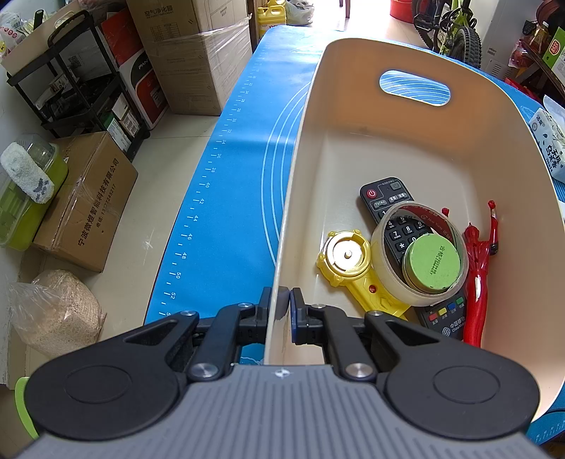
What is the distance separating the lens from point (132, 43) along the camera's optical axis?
620 millimetres

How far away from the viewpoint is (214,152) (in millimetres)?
284

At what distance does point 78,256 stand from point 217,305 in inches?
25.28

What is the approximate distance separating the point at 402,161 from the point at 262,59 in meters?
0.279

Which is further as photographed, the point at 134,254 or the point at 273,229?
the point at 134,254

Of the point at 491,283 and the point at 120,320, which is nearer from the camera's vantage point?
the point at 491,283

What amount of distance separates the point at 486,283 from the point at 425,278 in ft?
0.280

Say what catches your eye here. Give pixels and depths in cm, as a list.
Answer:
- blue mat (230, 197): 25.9 cm
- green tin (432, 263): 18.1 cm
- yellow toy (344, 257): 21.4 cm
- bin (423, 148): 27.0 cm
- remote (384, 197): 23.4 cm
- tape roll (382, 268): 19.3 cm

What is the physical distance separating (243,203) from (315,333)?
0.600ft

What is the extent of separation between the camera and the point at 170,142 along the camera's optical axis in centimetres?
89.7

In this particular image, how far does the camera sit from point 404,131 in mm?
269

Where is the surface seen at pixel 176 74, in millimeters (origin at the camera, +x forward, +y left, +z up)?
(770, 377, 569)

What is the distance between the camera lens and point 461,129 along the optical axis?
0.235 metres

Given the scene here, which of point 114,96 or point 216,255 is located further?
point 114,96

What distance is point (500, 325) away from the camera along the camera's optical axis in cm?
16.0

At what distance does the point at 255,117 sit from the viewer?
0.995ft

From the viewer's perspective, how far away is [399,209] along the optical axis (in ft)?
0.704

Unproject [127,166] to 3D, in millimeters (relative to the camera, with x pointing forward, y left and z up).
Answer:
(771, 524, 227)
